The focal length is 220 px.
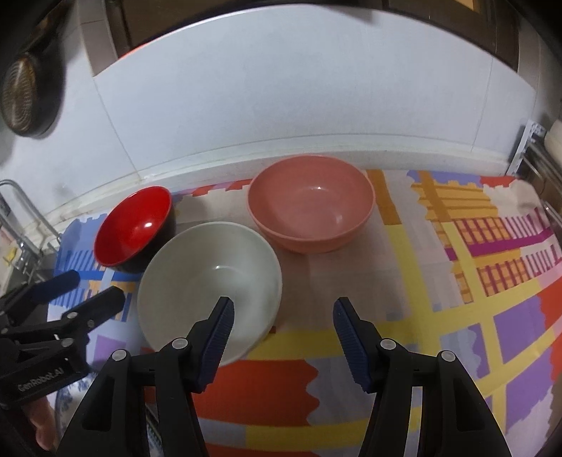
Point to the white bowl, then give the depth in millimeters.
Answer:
(209, 282), 208 millimeters

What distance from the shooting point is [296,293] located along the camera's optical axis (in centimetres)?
19.6

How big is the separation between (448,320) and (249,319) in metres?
0.192

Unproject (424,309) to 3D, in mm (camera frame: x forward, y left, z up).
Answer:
(165, -136, -74)

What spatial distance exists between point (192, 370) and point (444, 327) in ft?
0.688

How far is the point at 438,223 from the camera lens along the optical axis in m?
0.225

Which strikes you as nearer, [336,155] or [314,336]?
[314,336]

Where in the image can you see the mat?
[458, 318]

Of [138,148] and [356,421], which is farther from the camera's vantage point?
[138,148]

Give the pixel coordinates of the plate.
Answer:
(72, 392)

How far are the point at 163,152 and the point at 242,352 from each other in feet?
0.934

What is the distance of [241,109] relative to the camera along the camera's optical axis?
239mm

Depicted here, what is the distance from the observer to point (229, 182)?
297 millimetres

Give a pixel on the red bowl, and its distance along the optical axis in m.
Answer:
[133, 229], 0.243 m

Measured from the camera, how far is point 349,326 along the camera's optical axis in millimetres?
84

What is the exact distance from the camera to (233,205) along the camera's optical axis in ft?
0.897

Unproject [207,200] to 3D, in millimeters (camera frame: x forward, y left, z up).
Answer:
(286, 101, 39)

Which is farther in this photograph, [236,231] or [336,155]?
[336,155]

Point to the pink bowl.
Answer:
[310, 207]

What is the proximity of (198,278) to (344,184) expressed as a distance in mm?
184

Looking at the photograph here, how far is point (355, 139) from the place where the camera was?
0.269 m

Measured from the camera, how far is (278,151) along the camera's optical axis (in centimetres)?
28.2
